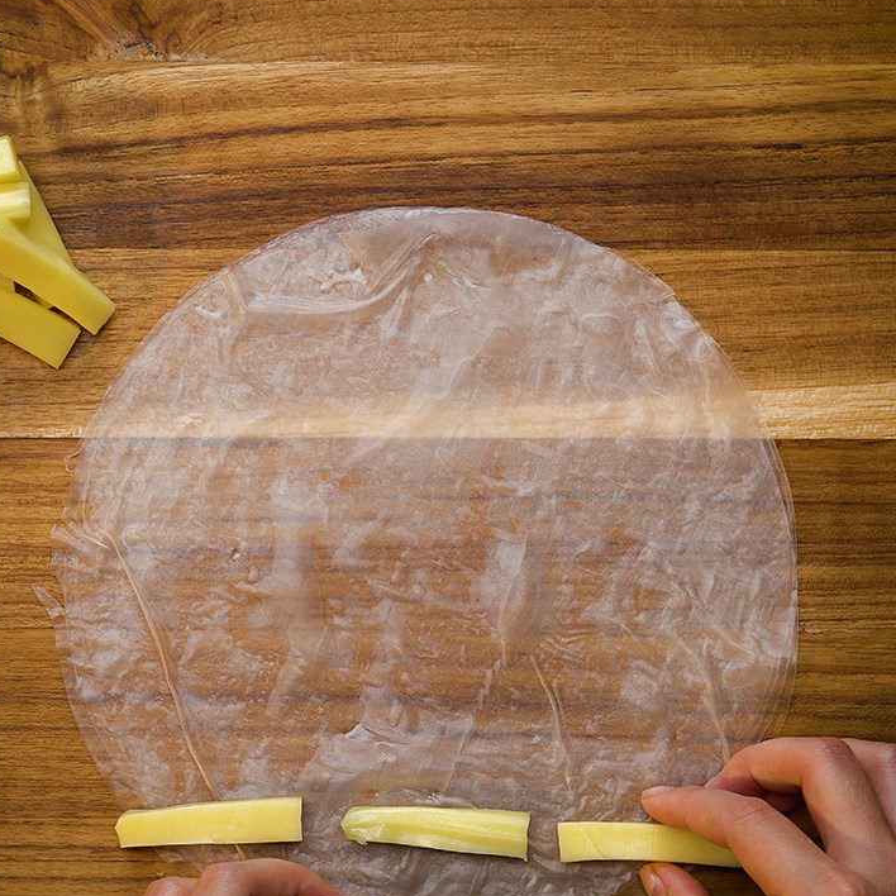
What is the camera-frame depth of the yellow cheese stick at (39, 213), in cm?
42.6
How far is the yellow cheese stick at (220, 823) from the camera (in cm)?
40.7
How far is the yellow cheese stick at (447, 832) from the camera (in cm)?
40.5
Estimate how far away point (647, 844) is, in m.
0.403
